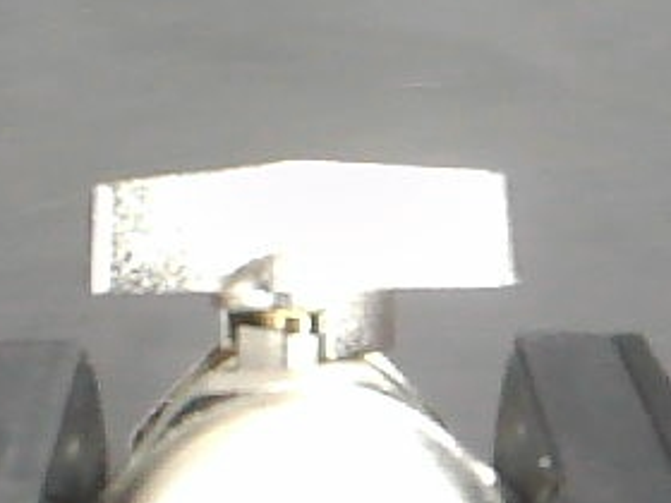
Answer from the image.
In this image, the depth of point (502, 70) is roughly 24.8 inches.
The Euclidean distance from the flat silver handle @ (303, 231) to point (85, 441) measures 1.2 inches.
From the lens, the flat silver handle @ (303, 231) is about 4.9 inches away.
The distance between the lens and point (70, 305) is 20.9 inches.
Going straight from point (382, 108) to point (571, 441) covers 20.6 inches.
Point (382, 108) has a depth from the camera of 24.1 inches.
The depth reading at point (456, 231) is 5.2 inches.
